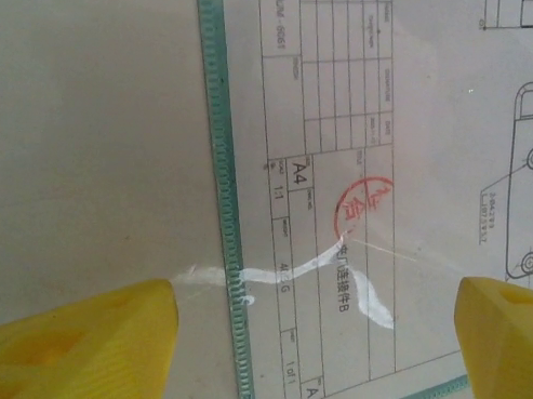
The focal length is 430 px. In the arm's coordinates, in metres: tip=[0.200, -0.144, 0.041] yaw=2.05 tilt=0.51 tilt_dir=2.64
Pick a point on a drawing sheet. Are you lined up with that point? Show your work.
Drawing sheet: pixel (441, 77)
Where the gripper would land: (273, 251)
Gap right in the image: about 0.054 m
Gap up in the image: about 0.047 m
Image right, in the arm's axes = (cos(yaw), sin(yaw)) = (cos(2.05), sin(2.05)) = (-0.461, 0.887)
Image up, in the arm's axes = (-sin(yaw), cos(yaw)) = (-0.887, -0.461)
Move = gap right * image right + gap up * image up = 0.054 * (-0.461, 0.887) + 0.047 * (-0.887, -0.461) = (-0.067, 0.026) m
Goal = tip + move = (0.200, -0.144) + (-0.067, 0.026) = (0.133, -0.118) m
Length of the move = sqrt((-0.067)^2 + 0.026^2) = 0.072 m
Lined up (within 0.02 m)? 0.072 >= 0.02, so no
